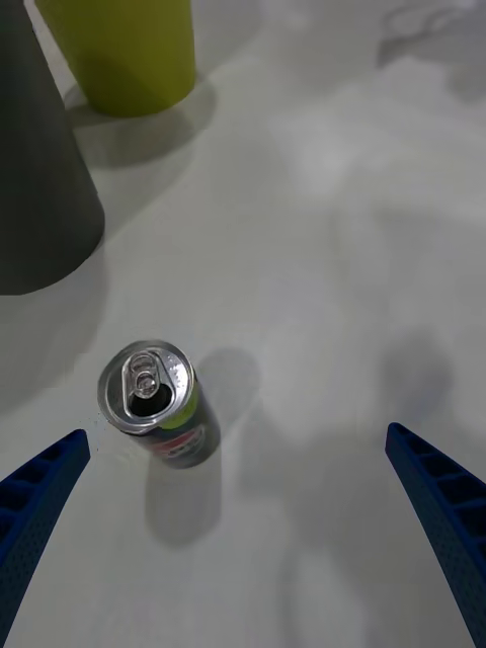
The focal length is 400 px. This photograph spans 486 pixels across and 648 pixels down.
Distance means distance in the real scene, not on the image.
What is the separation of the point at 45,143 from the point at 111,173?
0.162 m

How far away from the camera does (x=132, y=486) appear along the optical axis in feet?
0.938

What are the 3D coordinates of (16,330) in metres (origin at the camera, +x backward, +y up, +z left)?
(-0.361, -0.004, 0.206)

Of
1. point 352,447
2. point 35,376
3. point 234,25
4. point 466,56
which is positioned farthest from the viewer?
point 234,25

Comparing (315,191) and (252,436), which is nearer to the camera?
(252,436)

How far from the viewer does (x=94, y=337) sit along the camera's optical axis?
0.350m

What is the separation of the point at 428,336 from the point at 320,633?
0.222 metres

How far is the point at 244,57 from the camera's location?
55.4 cm

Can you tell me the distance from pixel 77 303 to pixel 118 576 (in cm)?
22.8

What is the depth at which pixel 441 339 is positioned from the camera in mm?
321

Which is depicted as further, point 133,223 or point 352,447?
point 133,223

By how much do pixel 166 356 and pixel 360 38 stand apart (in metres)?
0.573

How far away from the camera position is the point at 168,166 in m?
0.454

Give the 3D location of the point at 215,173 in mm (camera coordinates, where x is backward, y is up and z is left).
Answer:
(-441, 169, 30)

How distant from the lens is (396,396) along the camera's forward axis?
30.1 centimetres

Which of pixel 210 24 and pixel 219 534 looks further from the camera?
pixel 210 24

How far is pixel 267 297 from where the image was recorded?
0.355 metres

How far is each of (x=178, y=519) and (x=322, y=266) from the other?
24.1cm

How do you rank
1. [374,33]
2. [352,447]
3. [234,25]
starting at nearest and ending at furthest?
[352,447] < [374,33] < [234,25]

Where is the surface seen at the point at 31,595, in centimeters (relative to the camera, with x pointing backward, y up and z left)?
(-25.8, -17.7, 13.7)

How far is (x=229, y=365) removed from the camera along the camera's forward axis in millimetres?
326

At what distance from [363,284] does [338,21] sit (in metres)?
0.470

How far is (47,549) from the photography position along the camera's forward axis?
0.270 meters
